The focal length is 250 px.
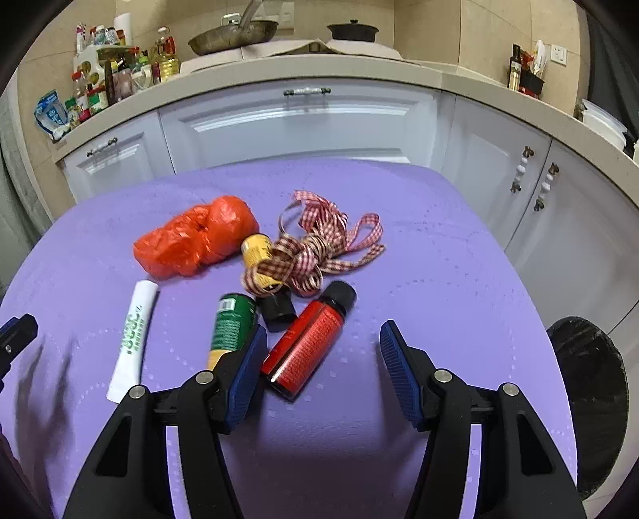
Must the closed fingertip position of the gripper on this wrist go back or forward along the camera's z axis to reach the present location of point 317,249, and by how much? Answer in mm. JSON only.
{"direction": "forward", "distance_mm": 27}

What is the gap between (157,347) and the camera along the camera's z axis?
0.432ft

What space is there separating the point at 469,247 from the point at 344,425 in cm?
18.2

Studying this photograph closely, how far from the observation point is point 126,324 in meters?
0.130

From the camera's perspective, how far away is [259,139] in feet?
1.879

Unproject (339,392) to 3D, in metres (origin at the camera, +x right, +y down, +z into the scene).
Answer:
(0.009, 0.065, 0.118)

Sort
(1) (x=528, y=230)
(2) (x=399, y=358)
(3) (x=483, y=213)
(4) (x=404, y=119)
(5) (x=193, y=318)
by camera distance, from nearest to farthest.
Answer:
(2) (x=399, y=358) < (5) (x=193, y=318) < (1) (x=528, y=230) < (3) (x=483, y=213) < (4) (x=404, y=119)

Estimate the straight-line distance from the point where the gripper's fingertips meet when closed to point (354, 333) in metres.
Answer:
0.022

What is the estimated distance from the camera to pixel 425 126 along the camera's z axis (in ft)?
2.071

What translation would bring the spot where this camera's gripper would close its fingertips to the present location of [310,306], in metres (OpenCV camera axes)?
(-0.008, -0.016, 0.002)

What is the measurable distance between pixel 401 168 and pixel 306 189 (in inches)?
5.58

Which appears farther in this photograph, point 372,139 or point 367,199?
point 372,139

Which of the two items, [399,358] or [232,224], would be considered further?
[232,224]

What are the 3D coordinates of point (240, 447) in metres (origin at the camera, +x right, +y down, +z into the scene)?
(-0.042, 0.090, 0.095)

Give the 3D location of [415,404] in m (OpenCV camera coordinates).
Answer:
(0.030, 0.044, 0.067)

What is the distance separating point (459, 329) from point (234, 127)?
2.137 ft

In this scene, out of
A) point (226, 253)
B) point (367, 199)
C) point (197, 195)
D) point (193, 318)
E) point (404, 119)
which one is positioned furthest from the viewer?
point (404, 119)

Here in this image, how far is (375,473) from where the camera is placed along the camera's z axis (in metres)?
0.086

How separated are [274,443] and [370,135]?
735mm

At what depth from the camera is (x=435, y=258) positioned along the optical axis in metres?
0.185

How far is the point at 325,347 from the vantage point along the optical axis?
0.403 feet

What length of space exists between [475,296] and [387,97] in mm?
642

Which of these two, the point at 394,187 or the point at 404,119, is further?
the point at 404,119

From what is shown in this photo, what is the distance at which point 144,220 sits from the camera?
0.784ft

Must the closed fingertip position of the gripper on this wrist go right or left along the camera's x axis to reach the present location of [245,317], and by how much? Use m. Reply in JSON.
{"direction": "left", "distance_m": 0.044}

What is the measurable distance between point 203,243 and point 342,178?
18.1 centimetres

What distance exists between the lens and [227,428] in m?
0.060
